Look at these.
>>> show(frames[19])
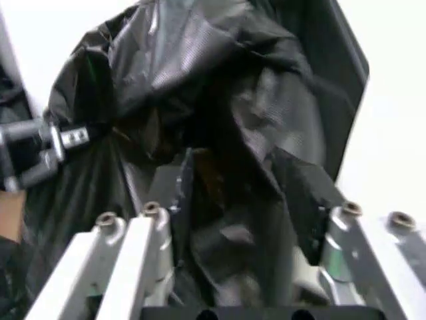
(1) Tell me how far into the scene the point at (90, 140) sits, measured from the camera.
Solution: 24.6 centimetres
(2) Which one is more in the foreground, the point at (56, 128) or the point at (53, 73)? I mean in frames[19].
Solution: the point at (56, 128)
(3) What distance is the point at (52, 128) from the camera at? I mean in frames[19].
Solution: 22.0 centimetres
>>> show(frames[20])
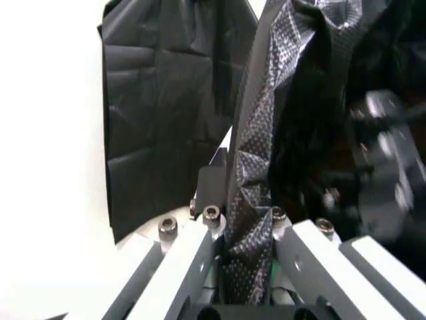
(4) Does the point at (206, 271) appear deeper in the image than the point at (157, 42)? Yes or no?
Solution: no
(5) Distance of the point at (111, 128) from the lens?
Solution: 31.2 centimetres
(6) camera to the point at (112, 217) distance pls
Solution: 35.1 centimetres
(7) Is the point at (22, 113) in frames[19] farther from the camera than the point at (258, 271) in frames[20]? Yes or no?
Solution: yes
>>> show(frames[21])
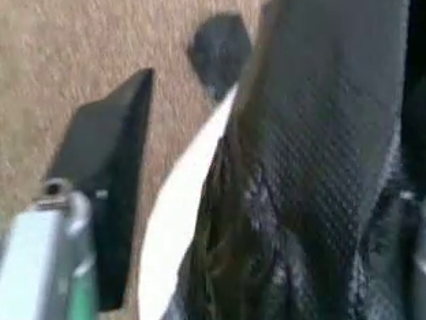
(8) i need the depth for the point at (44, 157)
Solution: 32.5 centimetres
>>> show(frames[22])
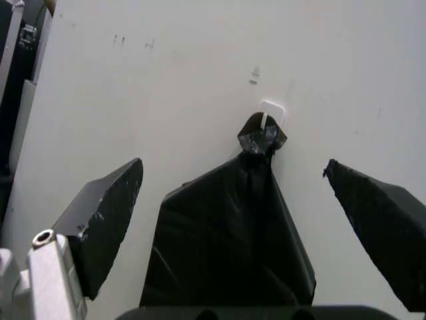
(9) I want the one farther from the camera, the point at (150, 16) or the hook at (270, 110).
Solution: the point at (150, 16)
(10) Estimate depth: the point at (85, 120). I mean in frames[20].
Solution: 34.0 centimetres
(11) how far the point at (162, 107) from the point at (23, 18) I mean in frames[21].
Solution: 11.9 centimetres
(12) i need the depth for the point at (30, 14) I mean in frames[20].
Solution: 27.7 centimetres
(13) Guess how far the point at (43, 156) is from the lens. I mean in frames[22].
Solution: 66.3 centimetres
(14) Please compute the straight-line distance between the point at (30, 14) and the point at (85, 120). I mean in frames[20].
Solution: 11.8 centimetres
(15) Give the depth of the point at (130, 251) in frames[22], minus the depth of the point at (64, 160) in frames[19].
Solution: 28.6 centimetres
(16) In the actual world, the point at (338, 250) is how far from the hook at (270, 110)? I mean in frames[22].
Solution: 21.5 centimetres
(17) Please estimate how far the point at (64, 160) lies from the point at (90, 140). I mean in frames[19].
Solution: 3.1 centimetres
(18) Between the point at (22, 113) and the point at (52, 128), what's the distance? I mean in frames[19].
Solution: 65.4 centimetres
